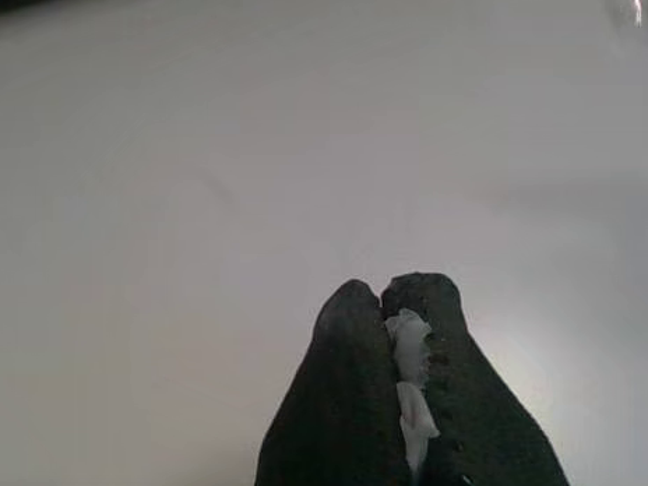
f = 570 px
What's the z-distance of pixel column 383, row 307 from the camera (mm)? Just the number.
89
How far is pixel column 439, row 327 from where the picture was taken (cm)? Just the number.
7.8
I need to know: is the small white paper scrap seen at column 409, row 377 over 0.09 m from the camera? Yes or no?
No
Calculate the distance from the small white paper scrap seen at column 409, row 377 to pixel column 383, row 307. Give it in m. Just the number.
0.020
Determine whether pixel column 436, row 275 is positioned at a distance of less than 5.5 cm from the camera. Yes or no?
No
